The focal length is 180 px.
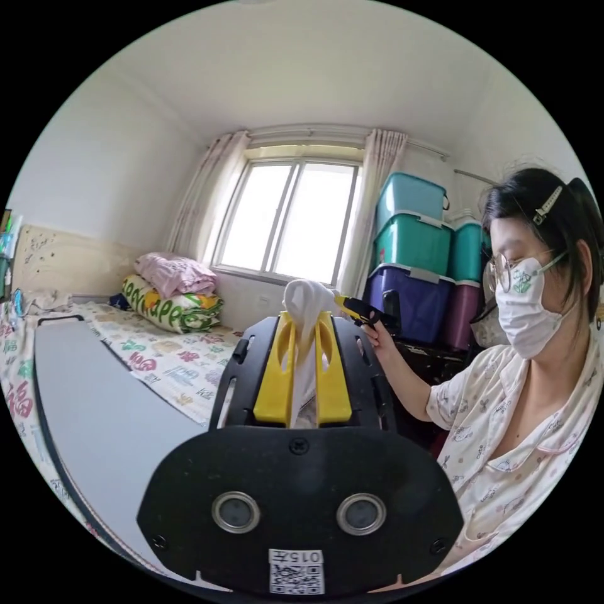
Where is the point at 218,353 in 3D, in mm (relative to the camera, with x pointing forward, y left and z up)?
(1095, 589, -308)

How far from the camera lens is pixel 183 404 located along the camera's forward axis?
1.694ft

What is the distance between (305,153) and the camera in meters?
1.628

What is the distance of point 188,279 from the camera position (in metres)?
1.276

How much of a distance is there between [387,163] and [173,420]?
200.3 centimetres

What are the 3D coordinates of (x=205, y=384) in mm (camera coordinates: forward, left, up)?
(709, 466, -354)

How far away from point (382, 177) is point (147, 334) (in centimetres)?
215.1

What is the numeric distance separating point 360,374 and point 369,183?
5.036ft

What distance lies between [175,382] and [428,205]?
156.6 centimetres

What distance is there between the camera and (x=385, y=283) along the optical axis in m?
0.794

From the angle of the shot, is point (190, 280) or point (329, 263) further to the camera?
point (329, 263)

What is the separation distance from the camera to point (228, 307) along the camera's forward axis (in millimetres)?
1699

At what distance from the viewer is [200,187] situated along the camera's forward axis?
1643 mm

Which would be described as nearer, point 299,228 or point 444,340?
point 444,340

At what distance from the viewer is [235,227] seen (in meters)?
1.946

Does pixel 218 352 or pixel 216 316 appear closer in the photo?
pixel 218 352

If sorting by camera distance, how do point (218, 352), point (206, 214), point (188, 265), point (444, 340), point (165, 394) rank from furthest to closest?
point (206, 214), point (188, 265), point (218, 352), point (444, 340), point (165, 394)

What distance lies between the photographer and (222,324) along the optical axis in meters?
1.732

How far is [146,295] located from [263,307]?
1.116 metres

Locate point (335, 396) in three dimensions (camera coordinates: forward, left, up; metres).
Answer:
(0.068, -0.013, -0.037)

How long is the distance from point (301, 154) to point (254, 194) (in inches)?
30.06

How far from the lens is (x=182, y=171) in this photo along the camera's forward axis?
160.9 centimetres

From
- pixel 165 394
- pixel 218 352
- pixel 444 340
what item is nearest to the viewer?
pixel 165 394
